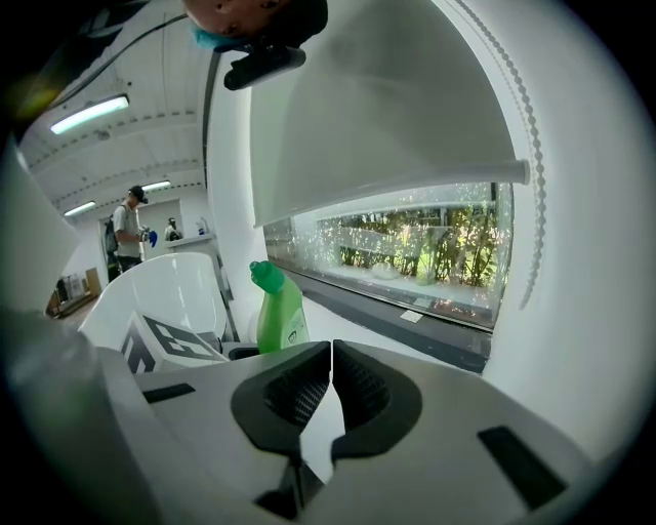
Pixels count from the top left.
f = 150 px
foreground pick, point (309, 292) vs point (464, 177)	Point (464, 177)
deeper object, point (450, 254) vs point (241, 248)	Point (241, 248)
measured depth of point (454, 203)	0.359 m
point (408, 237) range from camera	0.514 m
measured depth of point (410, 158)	0.141 m
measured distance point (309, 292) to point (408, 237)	0.431 m
